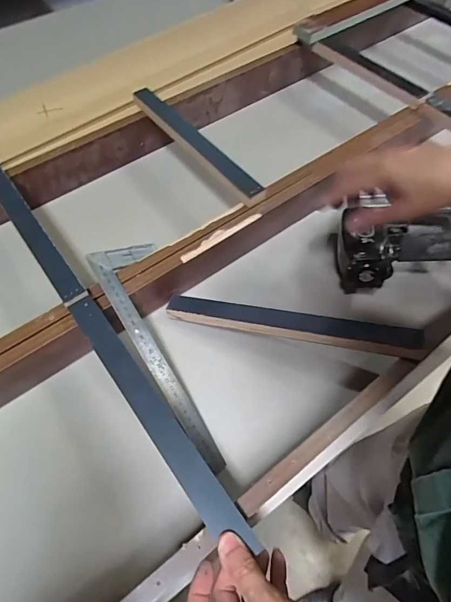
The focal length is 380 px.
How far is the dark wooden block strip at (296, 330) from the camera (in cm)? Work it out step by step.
Edges: (166, 309), (423, 346)
Real size ≈ 33.0 cm
Apparent size = √((423 - 166)² + (346 - 309)²) = 260 px
Depth = focal length × real size / apparent size = 380 × 33.0 / 260 = 48.2 cm
